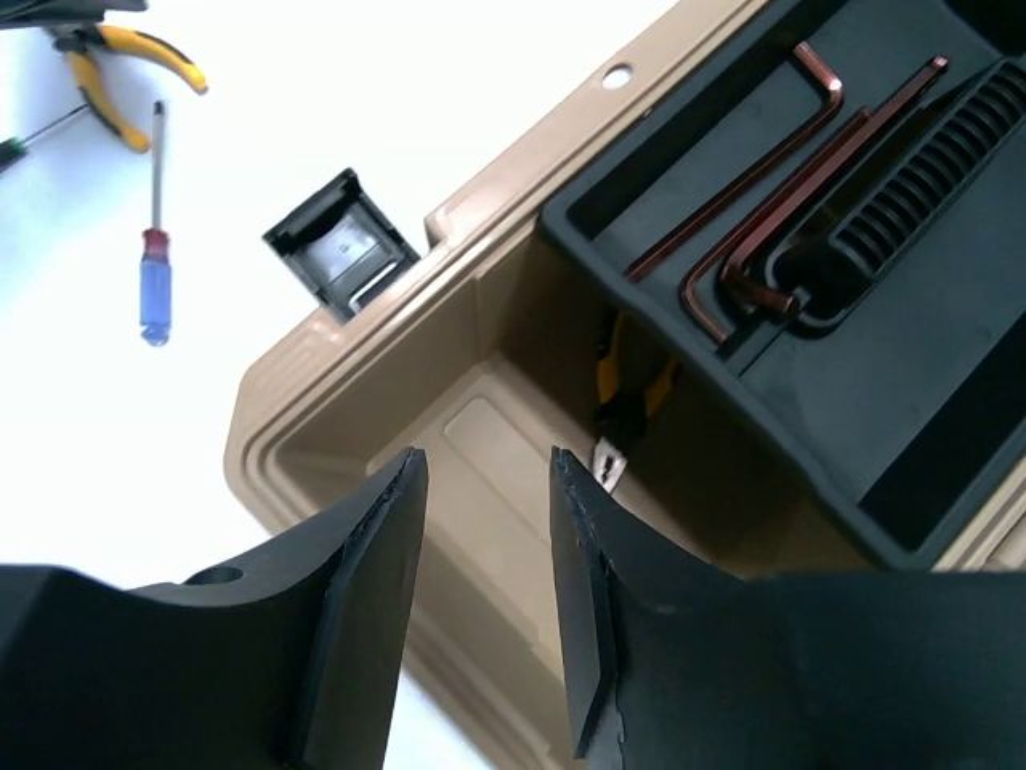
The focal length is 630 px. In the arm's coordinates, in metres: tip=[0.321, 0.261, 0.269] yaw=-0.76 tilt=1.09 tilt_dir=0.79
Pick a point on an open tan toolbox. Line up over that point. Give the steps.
Open tan toolbox: pixel (321, 401)
Spot straight below the gripper: (485, 500)
Offset right in the image ≈ -0.064 m
Offset up in the image ≈ 0.032 m
Image right, in the arm's axes = (cos(yaw), sin(yaw)) = (cos(-0.76), sin(-0.76)) = (0.725, -0.689)
Image up, in the arm's axes = (-sin(yaw), cos(yaw)) = (0.689, 0.725)
Move = offset right × image right + offset up × image up = -0.064 × (0.725, -0.689) + 0.032 × (0.689, 0.725) = (-0.024, 0.067) m
New position = tip + move = (0.321, 0.261) + (-0.024, 0.067) = (0.297, 0.328) m
Distance to move = √((-0.024)² + 0.067²) = 0.071 m
Lined up before moving (within 0.02 m)? 0.071 ≥ 0.02, so no
